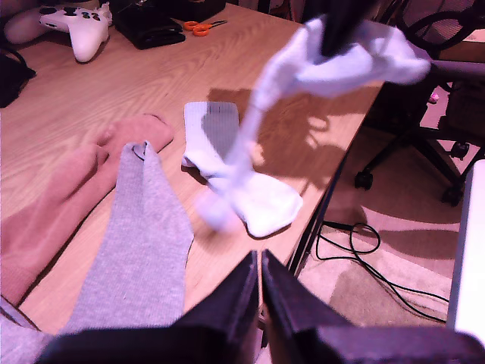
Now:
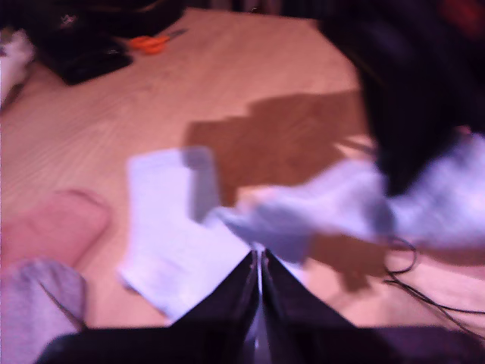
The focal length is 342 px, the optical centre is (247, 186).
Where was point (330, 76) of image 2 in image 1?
hidden
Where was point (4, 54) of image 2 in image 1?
[98, 18]
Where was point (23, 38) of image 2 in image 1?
[107, 8]
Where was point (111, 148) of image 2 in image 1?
[172, 96]
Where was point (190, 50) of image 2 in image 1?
[227, 38]
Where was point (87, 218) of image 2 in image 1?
[160, 132]
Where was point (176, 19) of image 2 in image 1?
[218, 11]
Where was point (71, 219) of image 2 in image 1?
[150, 132]
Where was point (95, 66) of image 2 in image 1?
[160, 38]
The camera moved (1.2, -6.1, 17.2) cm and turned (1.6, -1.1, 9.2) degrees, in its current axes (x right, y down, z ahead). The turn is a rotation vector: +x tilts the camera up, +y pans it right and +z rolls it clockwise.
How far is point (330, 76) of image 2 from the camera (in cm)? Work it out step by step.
In image 1: hidden, so can't triangulate
Estimated depth ≈ 40.1 cm
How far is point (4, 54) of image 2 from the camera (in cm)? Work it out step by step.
In image 1: (98, 18)
Lens distortion: small
Without the rotation = (98, 18) rotated by (-1.6, 1.1, -9.2) degrees = (84, 56)
Shift in x = 84 - 4 = 80 px
Pixels from centre = 84 - 247 = -163 px
Depth = (focal length · move right - pixels from centre · move ahead) / shift = (342 · 1.2 - (-163) · 17.2) / 80 = (410.4 - (-2803.6)) / 80 = 3214 / 80 = 40.2 cm
